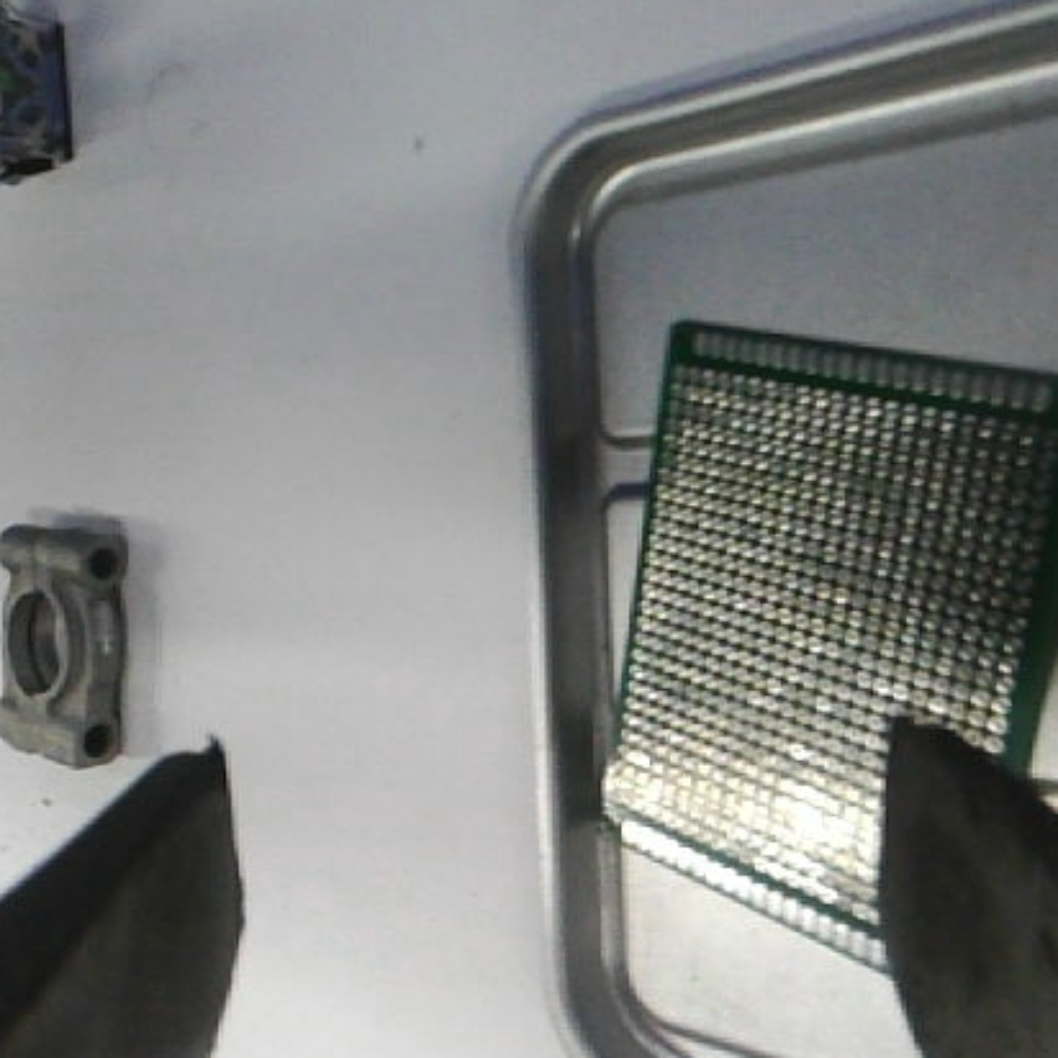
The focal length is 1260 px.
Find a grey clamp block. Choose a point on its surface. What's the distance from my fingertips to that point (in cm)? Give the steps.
Where the fingertips would meet: at (563, 836), depth ≈ 11.7 cm
Grey clamp block: at (62, 607), depth ≈ 28.5 cm
Forward = object depth − fingertip depth = 28.5 − 11.7 = 16.8 cm
Right of the fingertips ≈ -10.8 cm
Down from the fingertips ≈ -0.5 cm
Distance = √(forward² + right² + down²) = √(16.8² + (-10.8)² + (-0.5)²) = 20.0 cm
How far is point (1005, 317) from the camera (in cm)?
15.5
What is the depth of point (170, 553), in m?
0.276
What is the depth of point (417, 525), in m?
0.226
